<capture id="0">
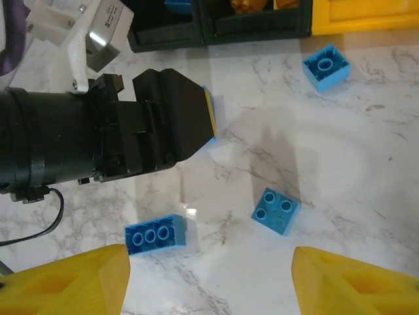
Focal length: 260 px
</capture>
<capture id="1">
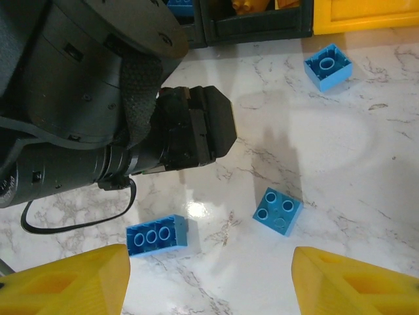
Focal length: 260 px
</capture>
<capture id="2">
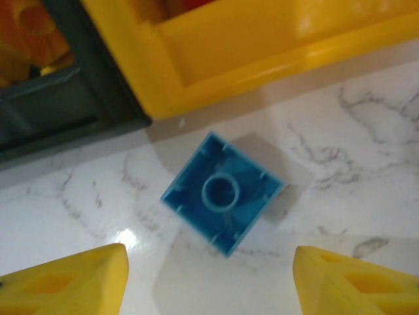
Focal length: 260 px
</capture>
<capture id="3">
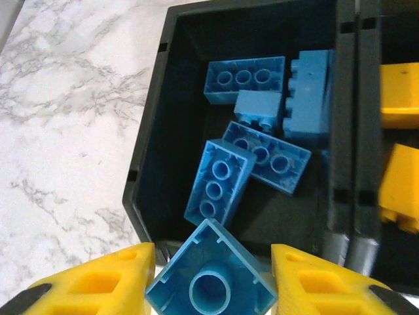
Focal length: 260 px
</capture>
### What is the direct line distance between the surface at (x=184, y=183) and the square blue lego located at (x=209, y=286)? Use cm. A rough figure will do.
~11 centimeters

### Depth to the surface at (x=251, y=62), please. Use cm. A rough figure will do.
It's about 21 centimeters away.

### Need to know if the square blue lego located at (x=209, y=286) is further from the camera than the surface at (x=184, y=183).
no

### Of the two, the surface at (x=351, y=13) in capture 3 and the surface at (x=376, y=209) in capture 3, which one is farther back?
The more distant is the surface at (x=351, y=13) in capture 3.

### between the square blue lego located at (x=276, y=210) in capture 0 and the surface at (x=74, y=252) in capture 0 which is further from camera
I'd go with the surface at (x=74, y=252) in capture 0.

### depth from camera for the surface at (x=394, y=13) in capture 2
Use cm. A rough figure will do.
I'd estimate 7 centimeters.

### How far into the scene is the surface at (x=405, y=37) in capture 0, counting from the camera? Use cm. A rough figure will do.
Close to 24 centimeters.

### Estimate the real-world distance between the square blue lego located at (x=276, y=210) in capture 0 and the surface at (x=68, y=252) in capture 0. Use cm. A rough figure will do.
Approximately 28 centimeters.

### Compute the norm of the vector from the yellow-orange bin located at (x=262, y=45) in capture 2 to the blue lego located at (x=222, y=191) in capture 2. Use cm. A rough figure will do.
About 5 centimeters.

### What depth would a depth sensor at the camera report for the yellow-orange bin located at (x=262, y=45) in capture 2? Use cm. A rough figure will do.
The camera is 8 centimeters from the yellow-orange bin located at (x=262, y=45) in capture 2.

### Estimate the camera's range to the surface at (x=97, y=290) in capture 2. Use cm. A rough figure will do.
It's about 7 centimeters away.

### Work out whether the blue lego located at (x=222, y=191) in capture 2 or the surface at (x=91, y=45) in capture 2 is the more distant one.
I think the blue lego located at (x=222, y=191) in capture 2.

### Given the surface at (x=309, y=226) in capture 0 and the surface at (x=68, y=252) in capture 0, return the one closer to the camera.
The surface at (x=309, y=226) in capture 0, it seems.

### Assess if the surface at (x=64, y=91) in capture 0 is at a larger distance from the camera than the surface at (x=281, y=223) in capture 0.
no

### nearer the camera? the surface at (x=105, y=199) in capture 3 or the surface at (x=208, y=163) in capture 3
It's the surface at (x=208, y=163) in capture 3.

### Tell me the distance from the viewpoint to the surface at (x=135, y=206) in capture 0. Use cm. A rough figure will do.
31 centimeters.

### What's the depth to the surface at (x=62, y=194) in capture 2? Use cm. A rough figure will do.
13 centimeters or so.

